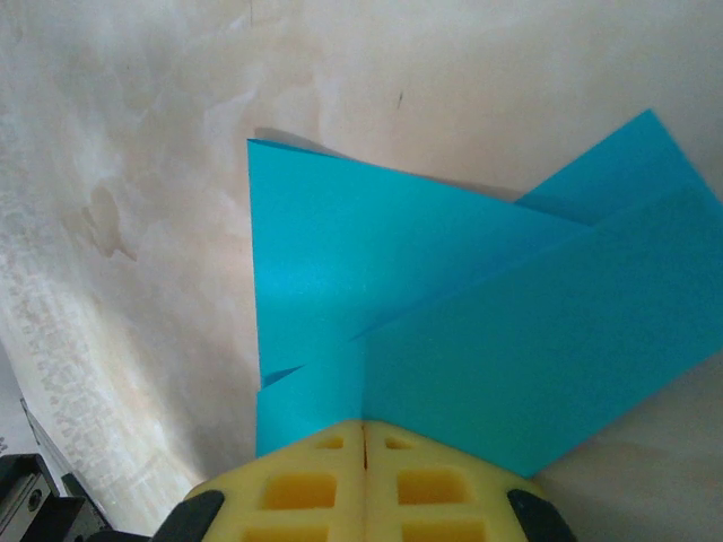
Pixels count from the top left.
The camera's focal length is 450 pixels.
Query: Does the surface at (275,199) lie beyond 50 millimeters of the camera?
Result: yes
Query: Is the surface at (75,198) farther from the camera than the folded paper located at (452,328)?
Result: yes
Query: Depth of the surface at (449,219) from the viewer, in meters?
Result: Its depth is about 0.063 meters.
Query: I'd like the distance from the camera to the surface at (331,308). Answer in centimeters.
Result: That's 8.5 centimeters.
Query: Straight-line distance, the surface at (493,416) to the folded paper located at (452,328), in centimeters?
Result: roughly 1.5 centimeters
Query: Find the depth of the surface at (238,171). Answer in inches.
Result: Roughly 3.8 inches.
